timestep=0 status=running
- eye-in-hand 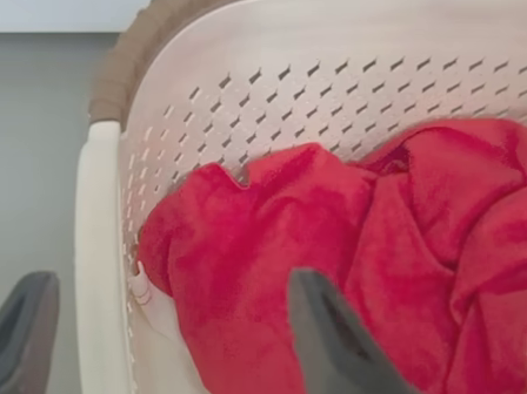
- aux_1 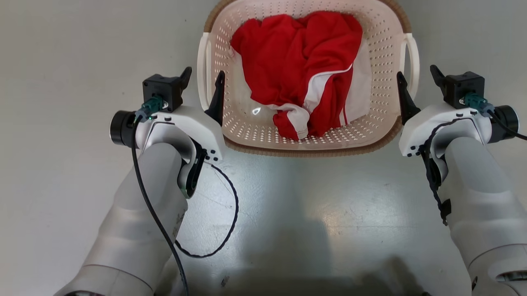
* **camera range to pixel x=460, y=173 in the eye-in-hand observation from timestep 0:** 26.4 cm
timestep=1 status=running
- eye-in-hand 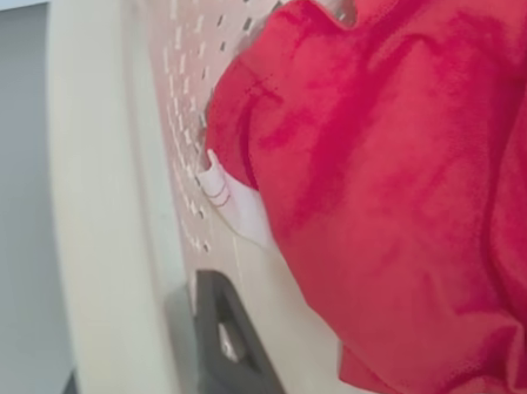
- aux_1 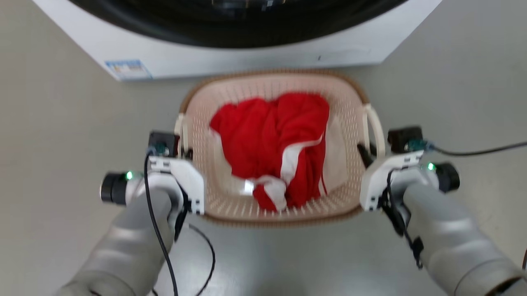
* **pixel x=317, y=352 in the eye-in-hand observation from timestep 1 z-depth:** 18.2 cm
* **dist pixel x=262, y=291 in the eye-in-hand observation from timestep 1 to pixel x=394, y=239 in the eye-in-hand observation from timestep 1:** 4.3 cm
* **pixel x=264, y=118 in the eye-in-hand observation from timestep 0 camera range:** 25.1 cm
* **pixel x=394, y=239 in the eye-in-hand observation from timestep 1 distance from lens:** 17.6 cm
